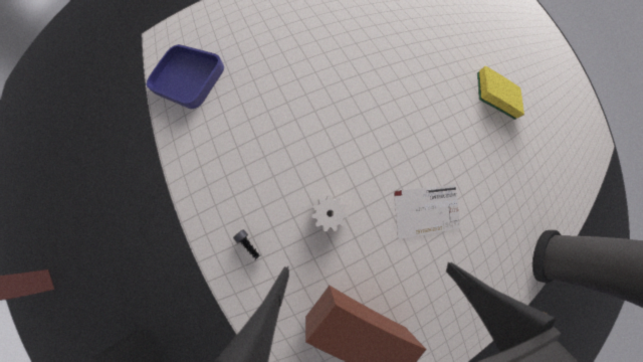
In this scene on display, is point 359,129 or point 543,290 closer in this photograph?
point 359,129

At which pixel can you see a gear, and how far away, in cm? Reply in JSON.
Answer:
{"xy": [336, 216], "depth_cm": 22.5}

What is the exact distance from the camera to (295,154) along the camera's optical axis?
0.250m

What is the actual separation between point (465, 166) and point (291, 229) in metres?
0.228

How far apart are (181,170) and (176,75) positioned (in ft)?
0.443

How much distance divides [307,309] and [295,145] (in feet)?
0.589

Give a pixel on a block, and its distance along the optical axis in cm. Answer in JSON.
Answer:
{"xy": [358, 332], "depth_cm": 17.2}

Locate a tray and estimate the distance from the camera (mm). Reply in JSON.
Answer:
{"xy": [186, 75], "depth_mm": 254}

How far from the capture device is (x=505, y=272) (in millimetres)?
245

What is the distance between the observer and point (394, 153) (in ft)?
0.845

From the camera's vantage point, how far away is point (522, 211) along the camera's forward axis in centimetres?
26.0

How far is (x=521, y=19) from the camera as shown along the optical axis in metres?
0.340

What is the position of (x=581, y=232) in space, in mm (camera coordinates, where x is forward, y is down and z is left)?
(1179, 489, -2456)

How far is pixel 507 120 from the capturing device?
11.02 inches

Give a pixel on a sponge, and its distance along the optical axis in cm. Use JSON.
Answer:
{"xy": [499, 93], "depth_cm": 25.7}

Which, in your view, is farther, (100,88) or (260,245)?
(100,88)

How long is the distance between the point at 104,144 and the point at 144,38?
4.440ft

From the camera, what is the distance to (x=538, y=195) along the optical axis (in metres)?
0.266

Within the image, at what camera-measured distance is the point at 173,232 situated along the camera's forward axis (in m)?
1.014

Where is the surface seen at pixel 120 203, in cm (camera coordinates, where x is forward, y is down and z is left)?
(100.7, 13.2, 117.5)

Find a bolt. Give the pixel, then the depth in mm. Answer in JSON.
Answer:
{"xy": [246, 243], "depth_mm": 224}

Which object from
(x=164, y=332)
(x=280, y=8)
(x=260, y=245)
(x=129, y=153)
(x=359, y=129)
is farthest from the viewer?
(x=129, y=153)
